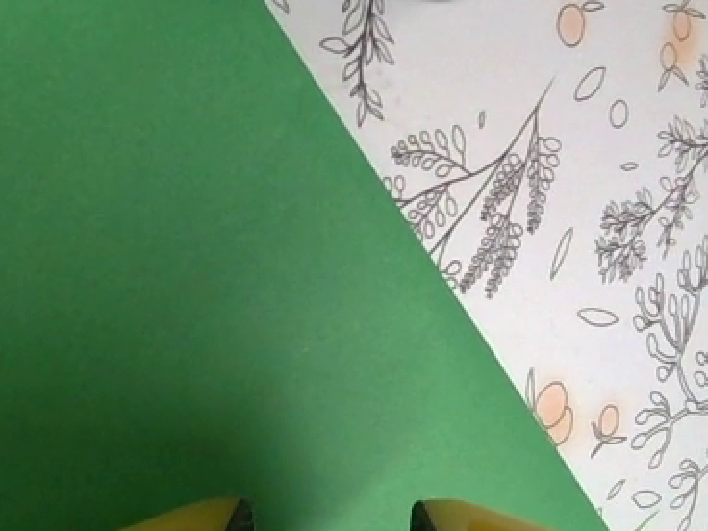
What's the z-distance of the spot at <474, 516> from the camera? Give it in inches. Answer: 3.3 inches.
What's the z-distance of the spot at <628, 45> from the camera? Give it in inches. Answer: 6.2 inches.
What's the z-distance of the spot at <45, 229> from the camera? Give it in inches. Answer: 3.4 inches.
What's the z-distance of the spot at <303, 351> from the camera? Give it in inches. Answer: 4.2 inches.
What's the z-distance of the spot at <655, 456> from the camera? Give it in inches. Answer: 6.8 inches.
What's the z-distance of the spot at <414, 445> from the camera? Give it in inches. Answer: 4.6 inches.
